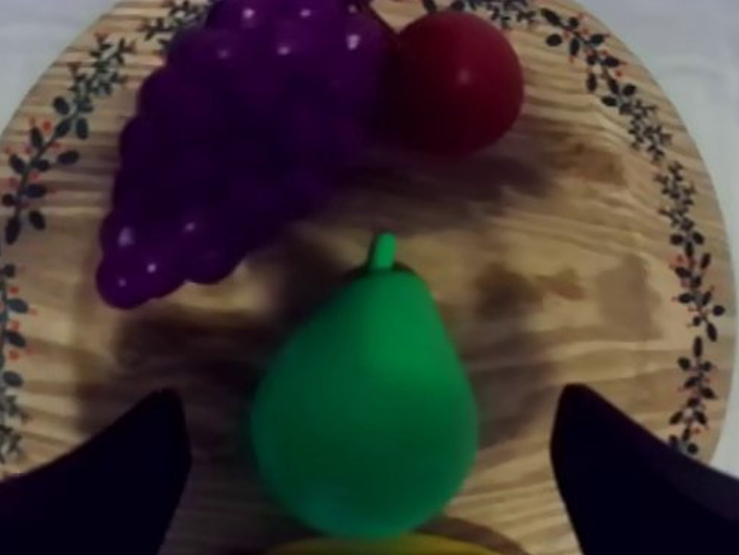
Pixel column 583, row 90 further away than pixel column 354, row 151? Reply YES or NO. YES
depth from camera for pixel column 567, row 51 20.3 cm, roughly.
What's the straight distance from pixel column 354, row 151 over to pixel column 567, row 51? roughly 10.8 cm
